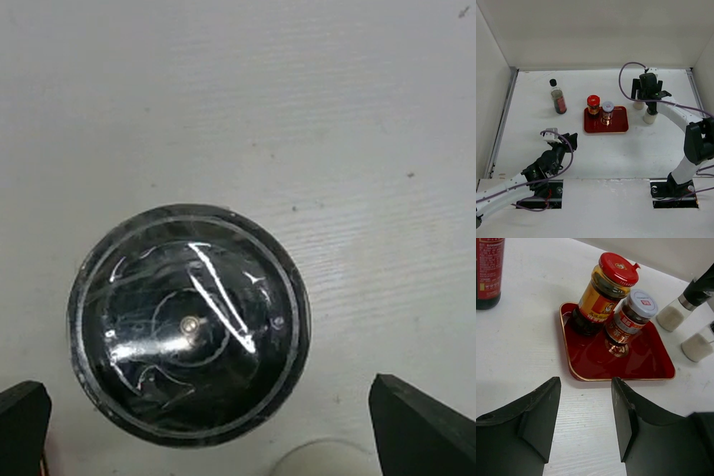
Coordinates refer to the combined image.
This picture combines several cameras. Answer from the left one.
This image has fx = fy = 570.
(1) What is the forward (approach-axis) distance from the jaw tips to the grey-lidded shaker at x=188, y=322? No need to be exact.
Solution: 0.01 m
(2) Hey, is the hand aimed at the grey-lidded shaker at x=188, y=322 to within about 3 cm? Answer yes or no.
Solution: yes
